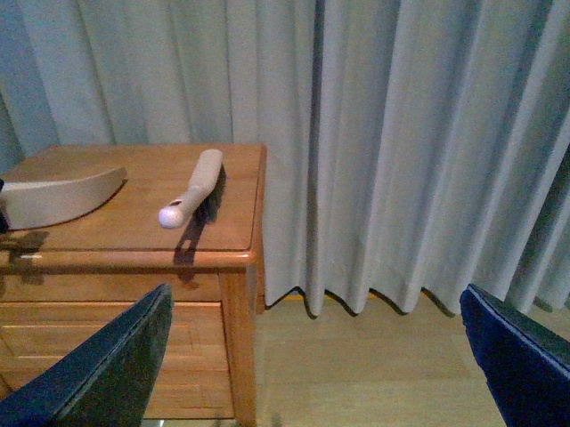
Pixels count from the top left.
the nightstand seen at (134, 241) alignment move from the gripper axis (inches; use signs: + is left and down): +8, +8
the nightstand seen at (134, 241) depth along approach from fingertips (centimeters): 32
